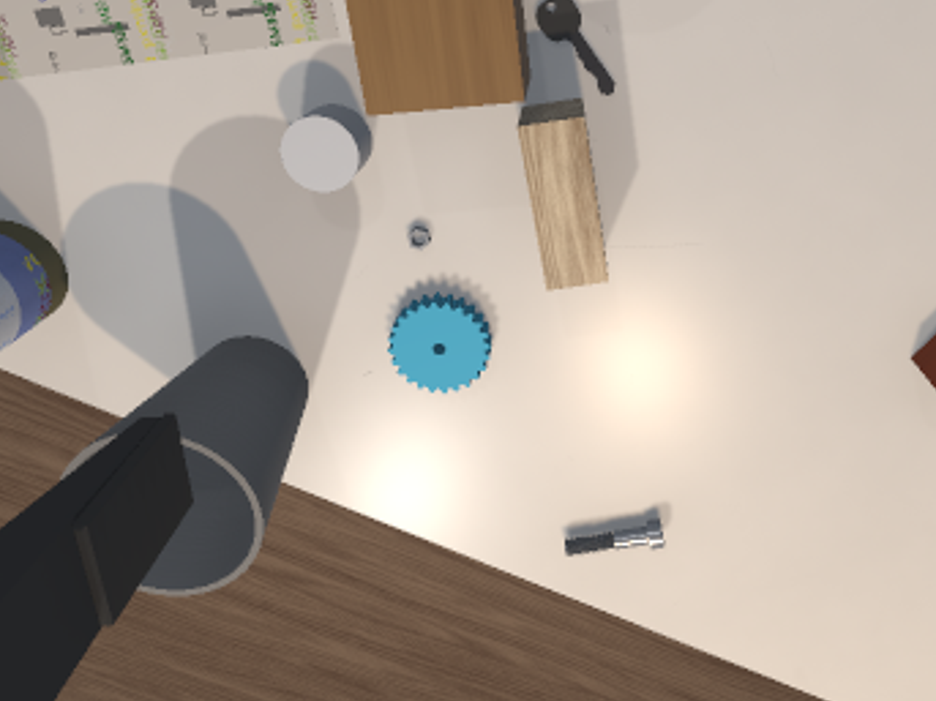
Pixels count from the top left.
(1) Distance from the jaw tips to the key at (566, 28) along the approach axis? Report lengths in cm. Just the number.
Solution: 29.2
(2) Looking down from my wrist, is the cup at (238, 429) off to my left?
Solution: yes
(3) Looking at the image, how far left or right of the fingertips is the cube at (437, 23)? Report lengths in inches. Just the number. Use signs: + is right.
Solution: -2.1
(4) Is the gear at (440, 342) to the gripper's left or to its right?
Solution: left
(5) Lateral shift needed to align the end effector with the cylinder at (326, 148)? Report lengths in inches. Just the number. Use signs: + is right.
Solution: -4.3
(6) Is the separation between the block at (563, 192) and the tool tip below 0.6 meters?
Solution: yes
